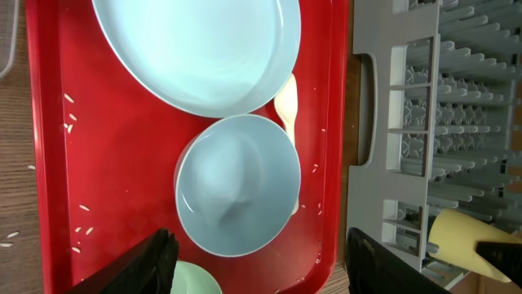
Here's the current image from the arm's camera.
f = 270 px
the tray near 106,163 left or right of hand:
Left.
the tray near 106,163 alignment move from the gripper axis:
Left by 0.119 m, then down by 0.028 m.
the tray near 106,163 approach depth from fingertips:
0.105 m.
